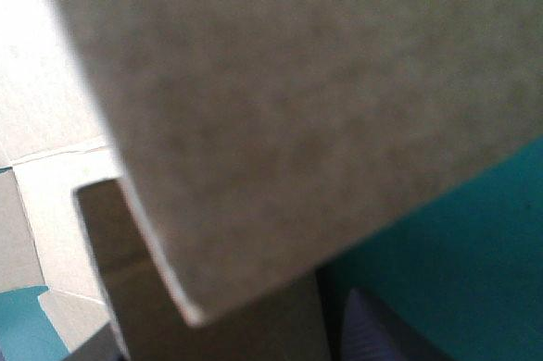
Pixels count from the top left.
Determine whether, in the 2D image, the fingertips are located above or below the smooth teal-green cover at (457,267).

Below

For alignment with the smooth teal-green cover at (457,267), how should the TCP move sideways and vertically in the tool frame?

5.7 centimetres to the right; 1.1 centimetres up

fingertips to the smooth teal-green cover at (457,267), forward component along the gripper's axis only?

Roughly 1.0 centimetres

